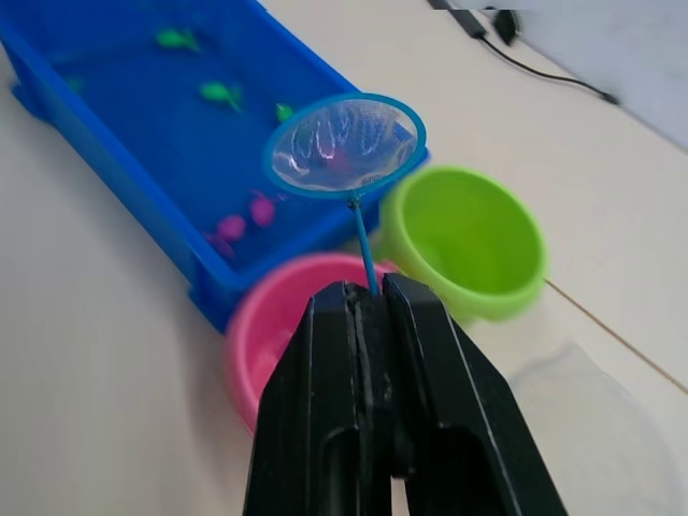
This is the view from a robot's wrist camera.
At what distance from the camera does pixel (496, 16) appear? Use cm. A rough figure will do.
Somewhere near 64 cm.

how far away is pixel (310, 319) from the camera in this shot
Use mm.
That's 72 mm.

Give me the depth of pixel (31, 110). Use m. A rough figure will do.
0.31 m, roughly.

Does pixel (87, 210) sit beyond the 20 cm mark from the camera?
Yes

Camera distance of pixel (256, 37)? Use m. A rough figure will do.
Estimated at 0.37 m.

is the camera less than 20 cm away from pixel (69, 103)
No

